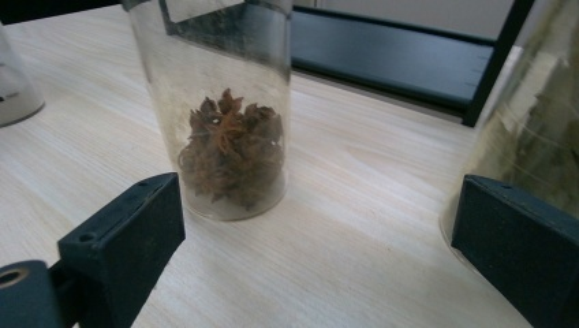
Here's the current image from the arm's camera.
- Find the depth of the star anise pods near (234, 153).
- 13.6 cm
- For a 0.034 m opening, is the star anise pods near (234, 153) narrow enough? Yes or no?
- no
